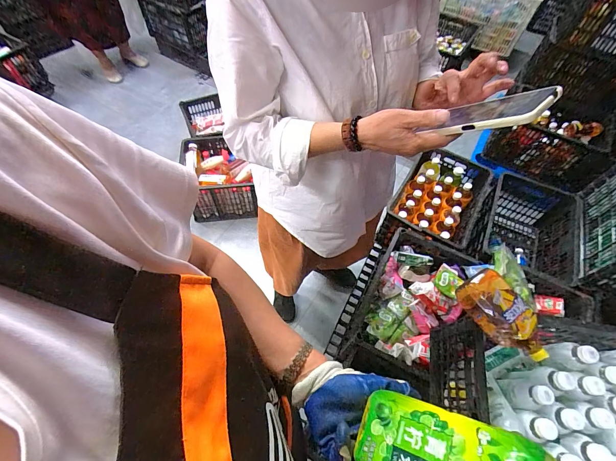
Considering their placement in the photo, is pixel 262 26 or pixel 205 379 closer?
pixel 205 379

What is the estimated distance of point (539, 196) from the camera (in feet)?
4.656

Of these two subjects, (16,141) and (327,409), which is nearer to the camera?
(16,141)

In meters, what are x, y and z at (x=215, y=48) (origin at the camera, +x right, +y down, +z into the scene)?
(-0.145, -0.287, 0.488)

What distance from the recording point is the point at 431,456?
27.9cm

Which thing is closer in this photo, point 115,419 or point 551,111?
point 115,419

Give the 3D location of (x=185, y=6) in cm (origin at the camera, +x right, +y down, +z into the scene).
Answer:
(-79.2, -144.4, 199.4)

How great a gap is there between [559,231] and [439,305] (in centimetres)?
75.1

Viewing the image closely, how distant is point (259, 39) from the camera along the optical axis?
1.551ft

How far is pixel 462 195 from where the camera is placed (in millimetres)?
1411

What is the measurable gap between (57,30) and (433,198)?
262.8cm

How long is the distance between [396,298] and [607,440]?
0.616 metres

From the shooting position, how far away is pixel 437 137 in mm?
435

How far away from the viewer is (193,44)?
213.0 cm

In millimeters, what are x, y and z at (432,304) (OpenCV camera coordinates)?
(445, 265, 1101)

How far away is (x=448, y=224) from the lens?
1300 millimetres

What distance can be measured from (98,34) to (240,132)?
2370mm

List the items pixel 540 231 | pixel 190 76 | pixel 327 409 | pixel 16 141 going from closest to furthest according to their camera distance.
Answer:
pixel 16 141, pixel 327 409, pixel 540 231, pixel 190 76

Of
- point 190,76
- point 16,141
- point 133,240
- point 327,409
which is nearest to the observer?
point 16,141

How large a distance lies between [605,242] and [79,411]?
1545 millimetres

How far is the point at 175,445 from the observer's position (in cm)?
19.3

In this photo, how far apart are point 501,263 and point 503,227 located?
614mm

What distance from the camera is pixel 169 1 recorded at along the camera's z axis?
6.548 ft
